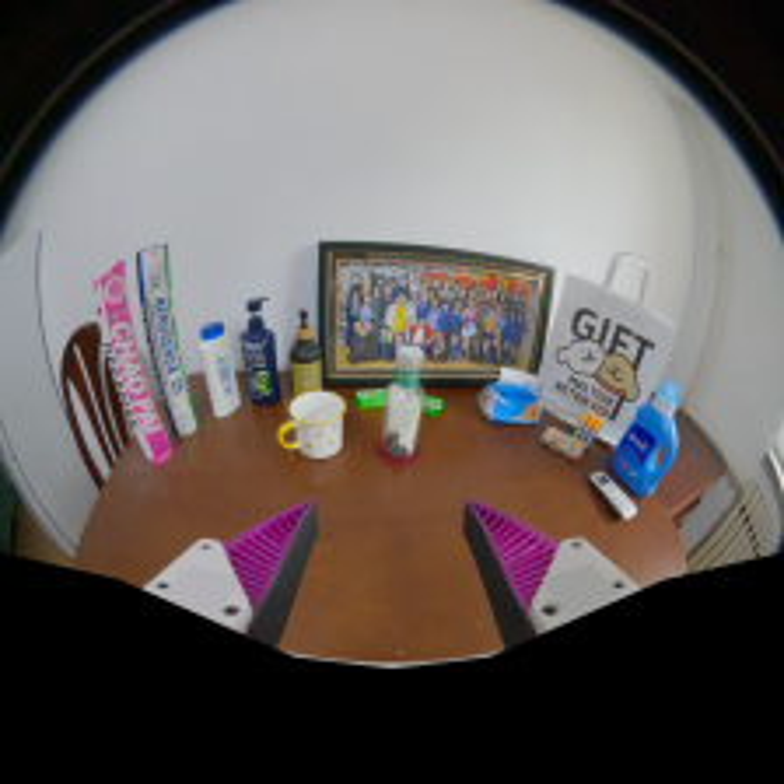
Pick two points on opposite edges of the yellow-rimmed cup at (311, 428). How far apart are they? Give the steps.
True span: about 11.5 cm
Edges: (311, 393), (311, 456)
Apparent span = 456 - 393 = 63 px
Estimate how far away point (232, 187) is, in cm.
52.2
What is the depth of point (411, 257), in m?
0.650
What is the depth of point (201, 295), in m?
0.646
